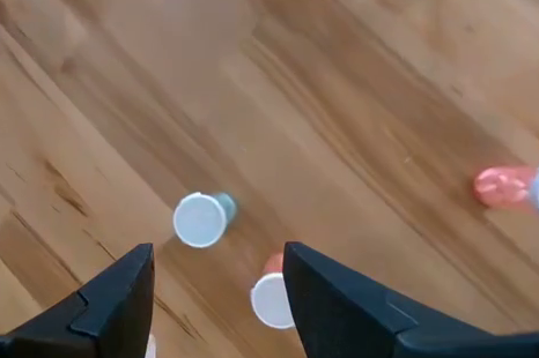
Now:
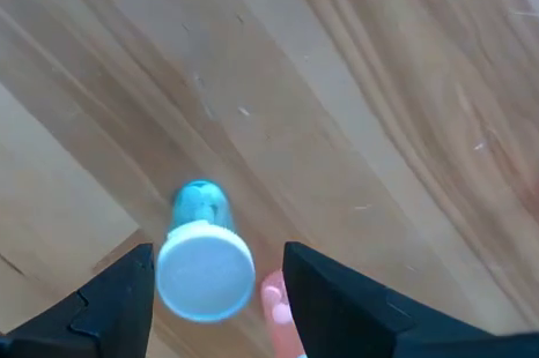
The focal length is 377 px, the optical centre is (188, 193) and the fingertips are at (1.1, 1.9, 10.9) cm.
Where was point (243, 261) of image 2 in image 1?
[217, 210]
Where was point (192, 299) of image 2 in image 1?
[193, 232]
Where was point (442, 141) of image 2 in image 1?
[379, 158]
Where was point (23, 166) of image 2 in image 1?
[118, 189]
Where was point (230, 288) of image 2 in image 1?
[215, 226]
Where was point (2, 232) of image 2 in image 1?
[103, 230]
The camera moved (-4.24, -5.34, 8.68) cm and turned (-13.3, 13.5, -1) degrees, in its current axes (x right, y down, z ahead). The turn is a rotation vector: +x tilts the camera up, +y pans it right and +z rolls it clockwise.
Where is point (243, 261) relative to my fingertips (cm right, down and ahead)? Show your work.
Match in image 1: (217, 210)
Lens distortion: small
Without the rotation = (217, 210) rotated by (13.3, -13.5, 1) degrees = (127, 121)
Parallax in y = 121 − 261 = -140 px
Pixels from centre = 121 − 193 = -72 px
Depth = (focal length × move down − pixels from centre × move ahead) / parallax = (377 × (-5.34) − (-72) × 8.68) / (-140) = (-2013.18 − (-624.96)) / (-140) = -1388.22 / (-140) = 9.9 cm
Right of the camera = (x − centre x) × depth / focal length = (243 − 188) × 9.9 / 377 = 1.4 cm
Down from the camera = (y − centre y) × depth / focal length = (261 − 193) × 9.9 / 377 = 1.8 cm
Offset = (right, down, depth) − fingertips = (1.4, 1.8, 9.9) − (1.1, 1.9, 10.9) = (0.3, -0.1, -1.0) cm
Between the fingers? yes
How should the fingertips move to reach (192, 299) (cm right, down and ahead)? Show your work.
Match in image 1: (193, 232)
Lens distortion: small
Without the rotation = (193, 232) rotated by (13.3, -13.5, 1) degrees = (102, 143)
Parallax in y = 143 − 299 = -156 px
Pixels from centre = 143 − 193 = -50 px
Depth = (focal length × move down − pixels from centre × move ahead) / parallax = (377 × (-5.34) − (-50) × 8.68) / (-156) = (-2013.18 − (-434)) / (-156) = -1579.18 / (-156) = 10.1 cm
Right of the camera = (x − centre x) × depth / focal length = (192 − 188) × 10.1 / 377 = 0.1 cm
Down from the camera = (y − centre y) × depth / focal length = (299 − 193) × 10.1 / 377 = 2.8 cm
Offset = (right, down, depth) − fingertips = (0.1, 2.8, 10.1) − (1.1, 1.9, 10.9) = (-1.0, 0.9, -0.8) cm
Between the fingers? yes
